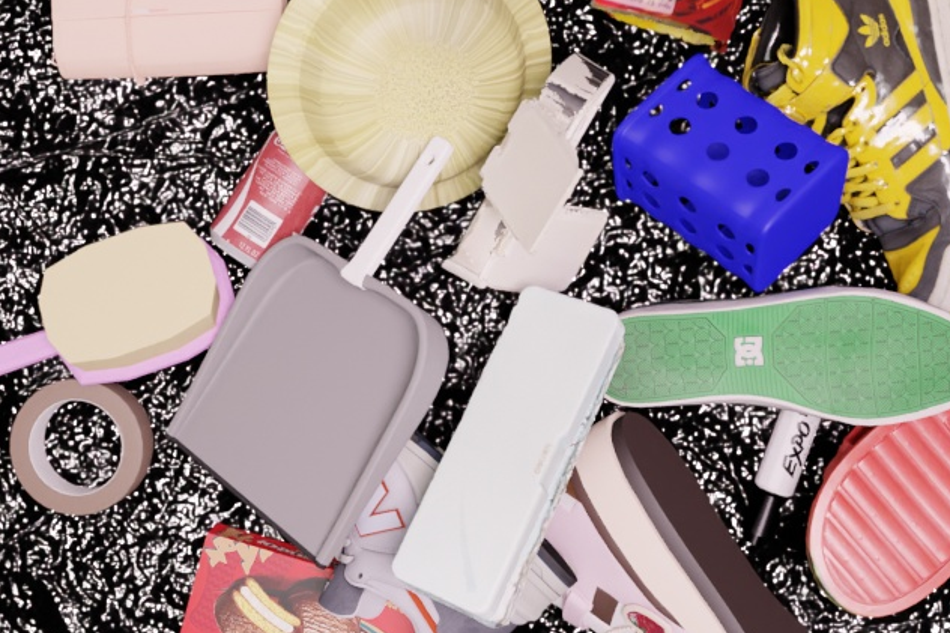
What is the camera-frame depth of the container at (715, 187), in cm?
85.0
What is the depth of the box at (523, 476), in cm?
81.6
